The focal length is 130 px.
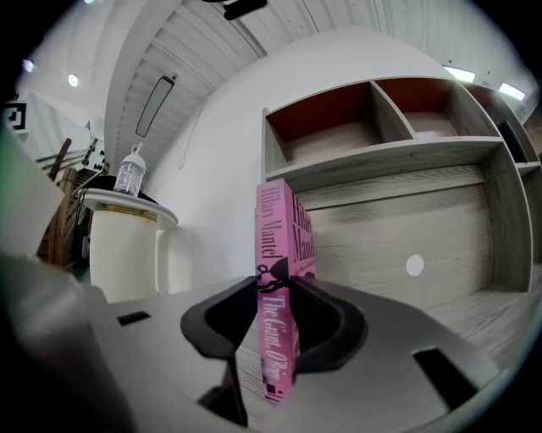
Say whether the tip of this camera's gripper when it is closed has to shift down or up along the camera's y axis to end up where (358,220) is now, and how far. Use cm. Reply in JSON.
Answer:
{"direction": "up", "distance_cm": 4.1}

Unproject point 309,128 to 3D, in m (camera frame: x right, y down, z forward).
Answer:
(0.111, -0.279, 0.361)

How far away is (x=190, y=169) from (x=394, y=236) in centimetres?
119.4

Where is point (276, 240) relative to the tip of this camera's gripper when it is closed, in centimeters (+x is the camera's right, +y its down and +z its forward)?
(0.8, -3.0, 0.7)

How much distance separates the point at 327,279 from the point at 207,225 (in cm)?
56.4

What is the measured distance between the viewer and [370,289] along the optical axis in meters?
0.23

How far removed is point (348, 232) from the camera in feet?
0.93

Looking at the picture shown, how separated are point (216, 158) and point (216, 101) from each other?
957 millimetres

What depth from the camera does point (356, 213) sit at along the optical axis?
27.9 centimetres

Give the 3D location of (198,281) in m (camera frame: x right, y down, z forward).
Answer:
(-0.390, 0.338, 0.558)

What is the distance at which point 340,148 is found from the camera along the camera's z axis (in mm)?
327

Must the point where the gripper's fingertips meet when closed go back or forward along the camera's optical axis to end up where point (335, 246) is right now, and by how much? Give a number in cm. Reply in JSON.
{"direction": "forward", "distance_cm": 18.6}

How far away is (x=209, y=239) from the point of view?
55.6cm

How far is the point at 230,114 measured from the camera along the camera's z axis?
73.0 centimetres

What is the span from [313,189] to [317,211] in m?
0.06

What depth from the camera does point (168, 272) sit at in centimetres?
80.1

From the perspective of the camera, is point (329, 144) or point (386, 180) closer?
point (386, 180)

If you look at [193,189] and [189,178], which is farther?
[189,178]

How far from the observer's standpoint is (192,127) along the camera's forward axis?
1.18m

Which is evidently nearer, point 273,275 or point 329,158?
point 273,275

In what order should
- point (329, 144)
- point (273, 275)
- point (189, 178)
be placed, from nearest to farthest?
point (273, 275) < point (329, 144) < point (189, 178)

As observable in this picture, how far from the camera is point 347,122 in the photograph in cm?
31.8

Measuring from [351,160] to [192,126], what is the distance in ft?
5.81

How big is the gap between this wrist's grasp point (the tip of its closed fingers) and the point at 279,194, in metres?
0.07

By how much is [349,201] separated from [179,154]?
164.4 centimetres

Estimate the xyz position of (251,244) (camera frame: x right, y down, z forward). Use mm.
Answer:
(-78, 101, 427)

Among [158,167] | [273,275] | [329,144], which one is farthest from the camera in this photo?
[158,167]
